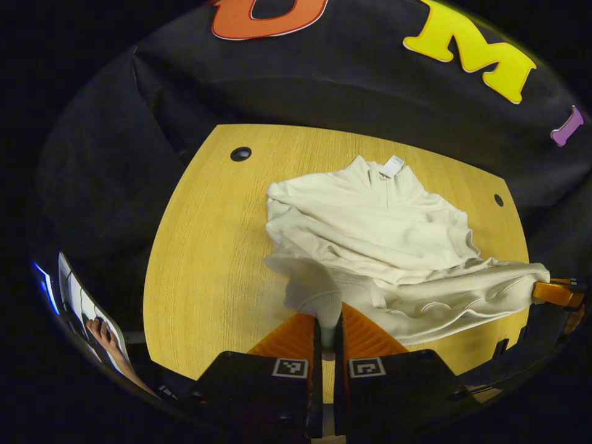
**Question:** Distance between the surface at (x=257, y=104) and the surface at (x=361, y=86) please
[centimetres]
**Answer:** 28.7 centimetres or so.

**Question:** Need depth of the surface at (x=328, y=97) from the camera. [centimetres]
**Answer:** It's 42.2 centimetres away.

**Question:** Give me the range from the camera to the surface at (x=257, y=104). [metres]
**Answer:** That's 0.465 metres.

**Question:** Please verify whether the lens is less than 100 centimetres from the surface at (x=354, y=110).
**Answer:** yep

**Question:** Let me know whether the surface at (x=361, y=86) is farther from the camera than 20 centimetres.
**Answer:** yep

